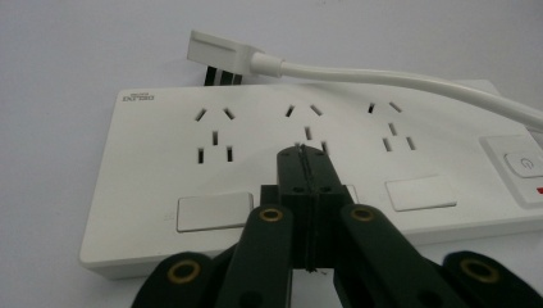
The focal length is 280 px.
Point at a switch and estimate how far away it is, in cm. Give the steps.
Position in the image: (219, 212)
Edge pixels: (213, 195), (216, 229)
Apparent size = √((216 − 213)² + (229 − 195)²) = 34 px
Actual size ≈ 1.4 cm
Depth = focal length × actual size ÷ apparent size = 280 × 1.4 ÷ 34 = 11.5 cm
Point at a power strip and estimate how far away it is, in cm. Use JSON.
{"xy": [438, 162], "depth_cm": 13.1}
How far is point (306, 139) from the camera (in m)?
0.13
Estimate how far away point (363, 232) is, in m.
0.07
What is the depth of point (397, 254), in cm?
5.9
